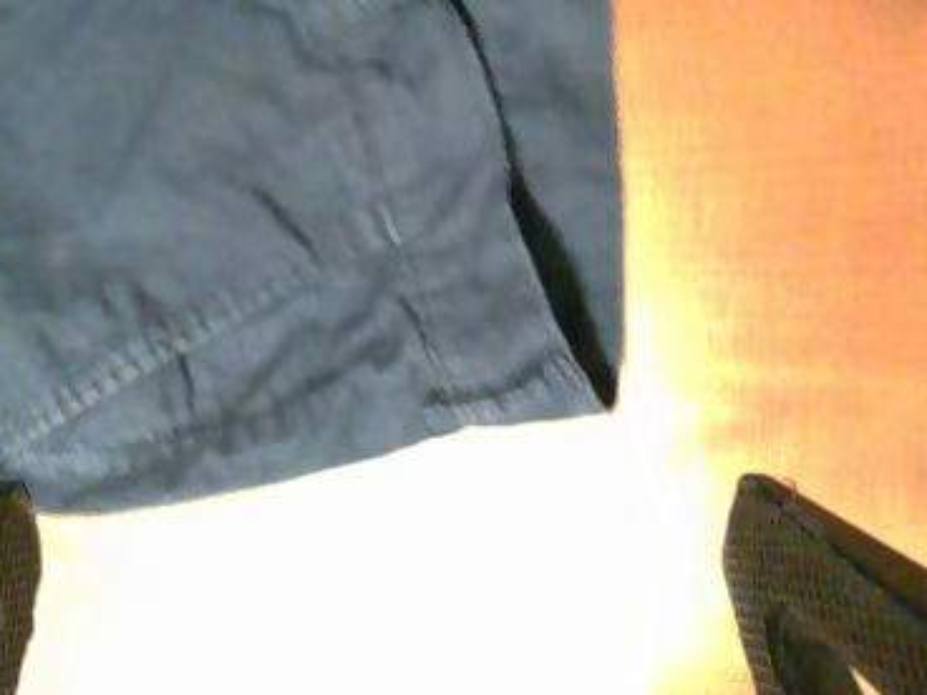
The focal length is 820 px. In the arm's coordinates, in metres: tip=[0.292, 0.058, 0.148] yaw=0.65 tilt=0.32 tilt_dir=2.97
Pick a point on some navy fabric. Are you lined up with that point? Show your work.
Navy fabric: pixel (99, 205)
Going straight down, the gripper lands at: (494, 261)
Offset right in the picture: about -0.134 m
Offset up in the picture: about 0.012 m
Picture right, in the arm's axes = (cos(yaw), sin(yaw)) = (cos(0.65), sin(0.65)) = (0.796, 0.605)
Picture up, in the arm's axes = (-sin(yaw), cos(yaw)) = (-0.605, 0.796)
Move = offset right * picture right + offset up * picture up = -0.134 * (0.796, 0.605) + 0.012 * (-0.605, 0.796) = (-0.114, -0.072) m
Target = tip + move = (0.292, 0.058) + (-0.114, -0.072) = (0.178, -0.014) m
Length of the move = sqrt((-0.114)^2 + (-0.072)^2) = 0.135 m
Lined up (within 0.02 m)? 0.135 >= 0.02, so no
